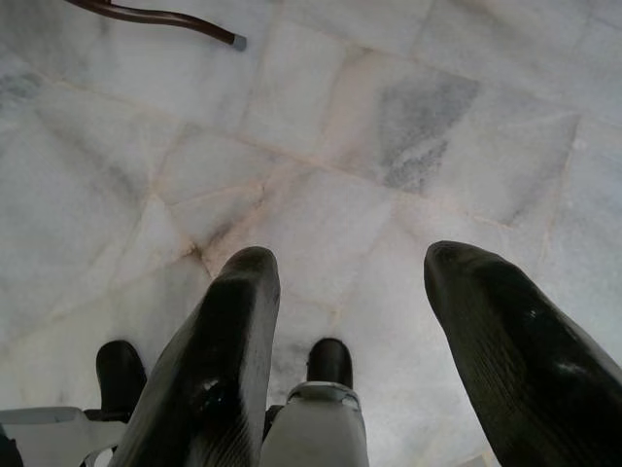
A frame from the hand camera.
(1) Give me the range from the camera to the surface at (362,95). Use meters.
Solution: About 0.726m.
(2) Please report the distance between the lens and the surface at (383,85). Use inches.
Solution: About 28.7in.
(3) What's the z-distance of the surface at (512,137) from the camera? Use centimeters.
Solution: About 69.8cm.
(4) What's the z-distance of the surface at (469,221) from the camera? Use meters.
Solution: About 0.674m.
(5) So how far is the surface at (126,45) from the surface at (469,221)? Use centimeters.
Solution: About 74.6cm.
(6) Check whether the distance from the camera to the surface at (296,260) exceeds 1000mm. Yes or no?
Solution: No.
